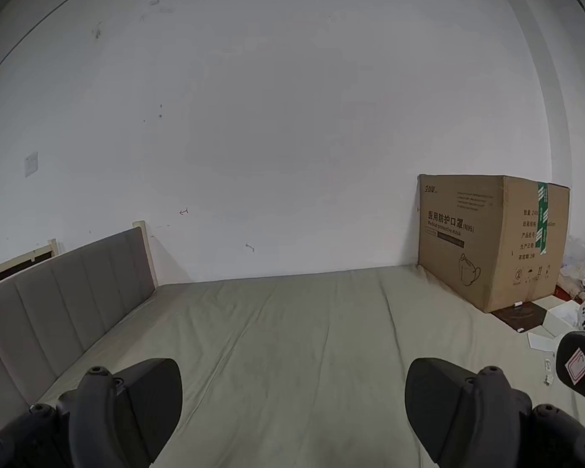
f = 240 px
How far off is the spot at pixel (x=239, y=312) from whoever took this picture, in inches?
~34.3 in
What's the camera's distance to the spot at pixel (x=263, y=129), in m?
~1.110 m
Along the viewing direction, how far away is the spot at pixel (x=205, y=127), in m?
~1.099 m
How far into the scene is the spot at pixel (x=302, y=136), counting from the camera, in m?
~1.123 m
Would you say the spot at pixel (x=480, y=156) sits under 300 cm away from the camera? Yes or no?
yes
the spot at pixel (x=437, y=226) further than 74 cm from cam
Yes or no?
yes
